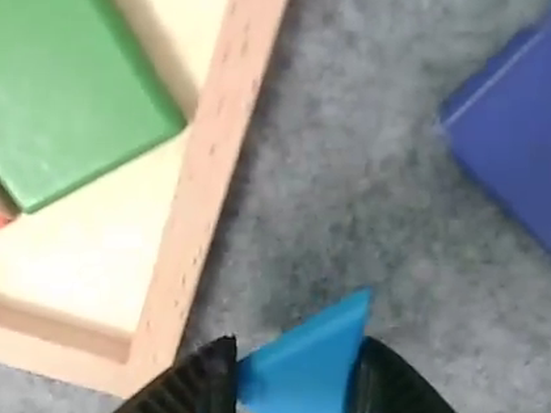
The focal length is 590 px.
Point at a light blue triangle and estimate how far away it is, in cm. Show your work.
Pixel: (305, 395)
Edges: (240, 367), (348, 389)
Span in pixels = sqrt((348 - 240)^2 + (389 - 367)^2) = 110 px
Physical span: about 2.2 cm
Distance = focal length * physical span / span in pixels = 590 * 2.2 / 110 = 11.8 cm
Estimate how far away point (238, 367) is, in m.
0.120
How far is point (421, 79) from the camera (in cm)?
11.4
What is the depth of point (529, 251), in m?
0.128
